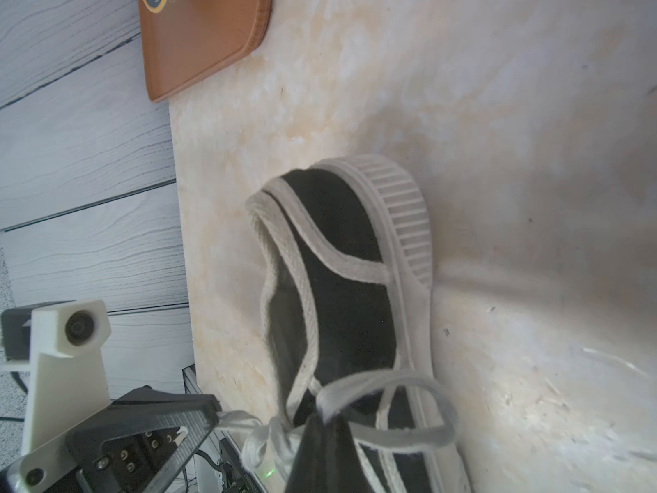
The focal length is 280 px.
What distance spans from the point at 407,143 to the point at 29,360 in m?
0.24

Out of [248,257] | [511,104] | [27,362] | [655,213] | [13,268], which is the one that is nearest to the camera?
[655,213]

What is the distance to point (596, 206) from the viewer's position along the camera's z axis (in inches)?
3.82

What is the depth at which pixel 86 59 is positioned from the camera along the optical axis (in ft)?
1.35

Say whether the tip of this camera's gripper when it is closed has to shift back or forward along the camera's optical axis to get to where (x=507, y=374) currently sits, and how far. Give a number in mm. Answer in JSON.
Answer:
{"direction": "forward", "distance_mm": 29}

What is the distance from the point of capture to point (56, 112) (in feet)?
1.33

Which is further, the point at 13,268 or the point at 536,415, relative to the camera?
the point at 13,268

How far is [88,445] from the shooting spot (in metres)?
0.14

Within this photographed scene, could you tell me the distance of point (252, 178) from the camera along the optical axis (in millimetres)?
265

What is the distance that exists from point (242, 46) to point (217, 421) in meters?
0.26

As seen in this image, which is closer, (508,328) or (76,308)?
(508,328)

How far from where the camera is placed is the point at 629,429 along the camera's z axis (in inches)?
3.73

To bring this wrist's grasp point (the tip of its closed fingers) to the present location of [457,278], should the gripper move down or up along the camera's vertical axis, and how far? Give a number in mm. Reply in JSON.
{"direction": "up", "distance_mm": 41}

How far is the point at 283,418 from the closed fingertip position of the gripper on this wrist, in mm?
27

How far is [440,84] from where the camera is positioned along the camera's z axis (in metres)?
0.13

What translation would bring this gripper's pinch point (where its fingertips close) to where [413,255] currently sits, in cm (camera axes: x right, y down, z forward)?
(3.4, -5.2, 2.0)

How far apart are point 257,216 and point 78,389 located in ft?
0.55

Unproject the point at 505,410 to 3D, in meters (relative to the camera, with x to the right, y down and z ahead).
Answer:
(0.081, 0.070, 0.123)

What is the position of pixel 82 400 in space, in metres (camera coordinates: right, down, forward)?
(-0.151, 0.088, 0.163)

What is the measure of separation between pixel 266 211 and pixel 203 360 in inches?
17.06

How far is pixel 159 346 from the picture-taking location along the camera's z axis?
534 mm

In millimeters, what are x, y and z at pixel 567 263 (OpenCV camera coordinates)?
(90, 6, 104)

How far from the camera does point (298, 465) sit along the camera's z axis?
0.07 metres

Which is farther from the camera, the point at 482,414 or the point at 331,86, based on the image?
the point at 331,86

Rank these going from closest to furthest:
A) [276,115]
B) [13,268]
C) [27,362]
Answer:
[27,362] → [276,115] → [13,268]

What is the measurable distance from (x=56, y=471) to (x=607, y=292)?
0.26m

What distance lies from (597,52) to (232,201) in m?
0.28
